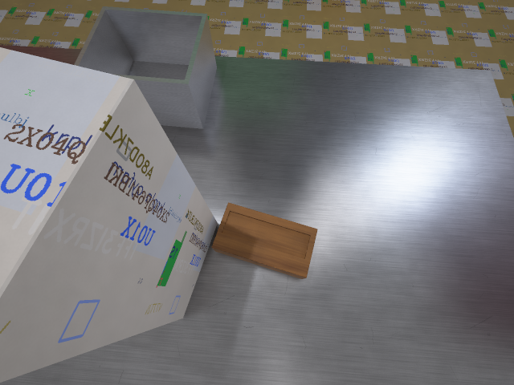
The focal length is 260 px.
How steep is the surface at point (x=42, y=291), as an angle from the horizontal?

90°

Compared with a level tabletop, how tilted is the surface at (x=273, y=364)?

0°

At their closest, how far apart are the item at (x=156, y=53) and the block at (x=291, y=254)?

0.129 m

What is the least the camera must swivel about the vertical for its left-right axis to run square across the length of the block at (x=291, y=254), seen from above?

72°

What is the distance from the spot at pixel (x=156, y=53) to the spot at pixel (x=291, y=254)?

0.356 m

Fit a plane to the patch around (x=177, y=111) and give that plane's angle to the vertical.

0°

